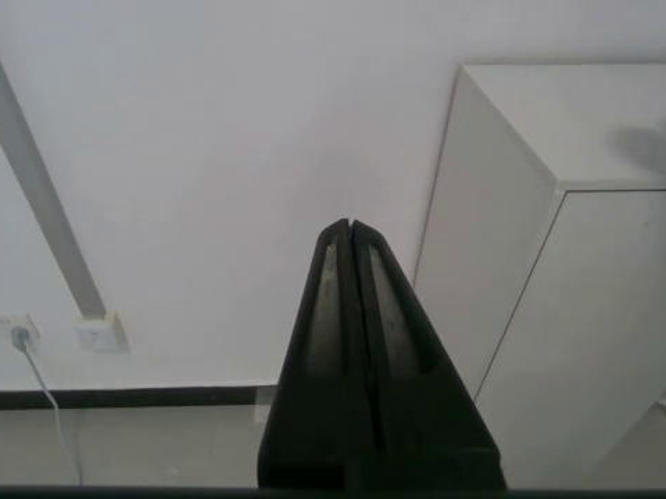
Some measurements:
So how far away from us is point (590, 89) in this picture (cm)? Round it. Answer in a sentence.
The depth is 46 centimetres.
Along the viewing direction, how far away is point (79, 234) (cm)? Round it. Answer in a sentence.
Its depth is about 63 centimetres.
Camera-to-point (142, 401) range (cm)? Round it. Tell me briefly.
About 87 centimetres.
How far into the scene is point (507, 318), counting from the camera (cm)? Round it. Answer in a sentence.
It's 42 centimetres away.
Point (637, 273) or point (255, 419), farther from camera? Answer in a sentence.
Point (255, 419) lies farther out.
Depth to point (242, 334), please. Report lengths in cm. Round it. Tell me briefly.
Estimated at 79 centimetres.
